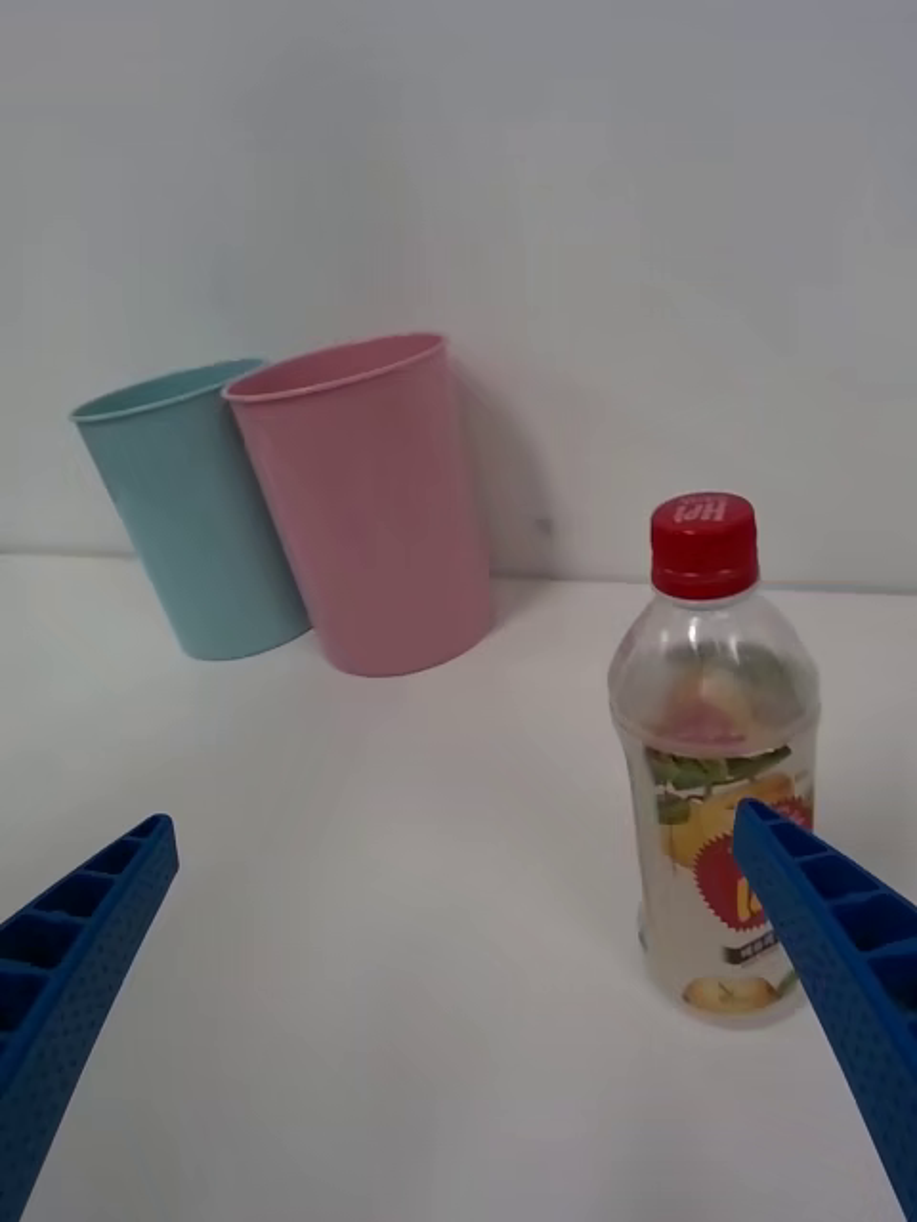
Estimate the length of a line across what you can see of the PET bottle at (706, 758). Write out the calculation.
True size: about 5.9 cm
Opposite edges: (625, 758), (814, 758)
Size in the image = 814 - 625 = 189 px
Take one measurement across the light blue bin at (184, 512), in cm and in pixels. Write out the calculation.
True size: about 26.4 cm
Opposite edges: (163, 376), (222, 659)
Size in the image = sqrt((222 - 163)^2 + (659 - 376)^2) = 289 px
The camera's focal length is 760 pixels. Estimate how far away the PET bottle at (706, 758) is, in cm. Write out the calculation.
Distance = focal length * true size / size in the image = 760 * 5.9 / 189 = 23.7 cm
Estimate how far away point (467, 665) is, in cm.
56.1
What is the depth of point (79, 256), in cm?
72.0
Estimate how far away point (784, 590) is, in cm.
56.0
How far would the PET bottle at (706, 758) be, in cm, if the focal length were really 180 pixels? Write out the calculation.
Distance = focal length * true size / size in the image = 180 * 5.9 / 189 = 5.6 cm
